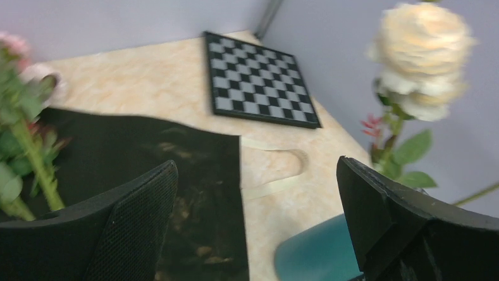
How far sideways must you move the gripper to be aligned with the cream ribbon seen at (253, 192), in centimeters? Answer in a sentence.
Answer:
To be in line with the cream ribbon seen at (253, 192), the fingertips should slide 1.6 centimeters to the left.
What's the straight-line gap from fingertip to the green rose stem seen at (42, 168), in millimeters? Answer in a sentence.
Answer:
The green rose stem seen at (42, 168) is located 417 millimeters from the end effector's fingertips.
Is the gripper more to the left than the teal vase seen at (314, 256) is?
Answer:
yep
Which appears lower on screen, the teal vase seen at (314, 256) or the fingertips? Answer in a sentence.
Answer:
The teal vase seen at (314, 256) is lower in the 2D image.
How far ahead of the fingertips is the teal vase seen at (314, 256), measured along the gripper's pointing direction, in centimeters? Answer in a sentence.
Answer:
The remaining forward travel before the fingers are even with the teal vase seen at (314, 256) is 3.7 centimeters.
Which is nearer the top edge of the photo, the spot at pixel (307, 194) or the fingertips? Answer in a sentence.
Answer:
The fingertips are nearer the top of the photo than the spot at pixel (307, 194).
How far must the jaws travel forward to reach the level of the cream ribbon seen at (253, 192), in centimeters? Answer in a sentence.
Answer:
For the fingertips to be even with the cream ribbon seen at (253, 192), the arm must advance 18.3 centimeters.
